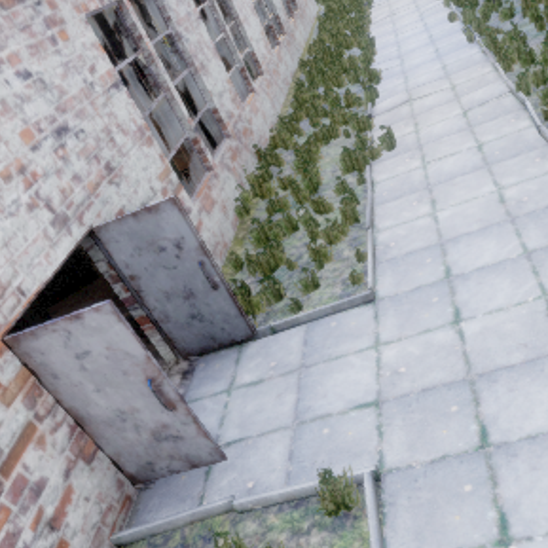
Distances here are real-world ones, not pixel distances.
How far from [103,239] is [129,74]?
27.2 metres

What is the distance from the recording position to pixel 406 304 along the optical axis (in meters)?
7.61

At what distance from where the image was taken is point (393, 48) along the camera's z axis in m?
20.1

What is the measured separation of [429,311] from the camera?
23.8ft

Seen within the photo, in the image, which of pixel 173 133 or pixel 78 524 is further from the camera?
pixel 173 133

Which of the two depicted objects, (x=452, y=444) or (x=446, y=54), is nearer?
(x=452, y=444)

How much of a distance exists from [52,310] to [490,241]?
8996mm

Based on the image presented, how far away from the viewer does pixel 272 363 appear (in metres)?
7.86

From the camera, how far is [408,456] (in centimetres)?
545

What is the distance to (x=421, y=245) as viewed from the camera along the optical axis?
870 cm

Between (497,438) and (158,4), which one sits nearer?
(497,438)

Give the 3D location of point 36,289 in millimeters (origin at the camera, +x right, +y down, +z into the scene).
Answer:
(-2396, 208, 6631)

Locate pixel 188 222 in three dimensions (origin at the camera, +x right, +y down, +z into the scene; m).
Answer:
(-0.99, -0.57, 7.70)

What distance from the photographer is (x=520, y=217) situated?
26.8 ft

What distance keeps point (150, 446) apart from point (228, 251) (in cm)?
578

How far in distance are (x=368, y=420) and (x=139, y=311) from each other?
3.84 metres

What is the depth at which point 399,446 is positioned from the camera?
5.61 m

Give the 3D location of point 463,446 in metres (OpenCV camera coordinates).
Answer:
(1.75, 1.59, 5.25)

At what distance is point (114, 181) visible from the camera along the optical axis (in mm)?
8862

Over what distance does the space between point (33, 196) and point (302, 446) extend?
13.1ft

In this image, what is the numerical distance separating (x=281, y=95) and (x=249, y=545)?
1697 cm

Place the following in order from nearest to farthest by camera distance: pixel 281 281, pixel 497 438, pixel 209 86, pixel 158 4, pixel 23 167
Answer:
pixel 497 438 → pixel 23 167 → pixel 281 281 → pixel 158 4 → pixel 209 86

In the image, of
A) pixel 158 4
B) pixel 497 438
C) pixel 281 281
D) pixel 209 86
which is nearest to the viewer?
pixel 497 438
